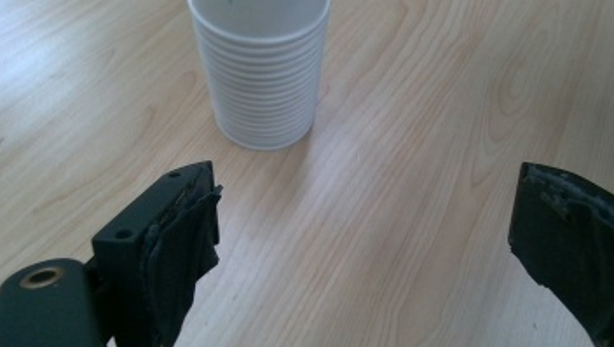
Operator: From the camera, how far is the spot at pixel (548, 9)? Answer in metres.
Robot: 0.366 m.
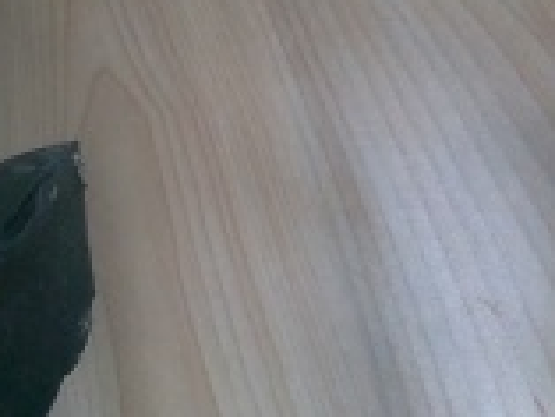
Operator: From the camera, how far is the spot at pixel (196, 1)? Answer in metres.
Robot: 0.244 m.
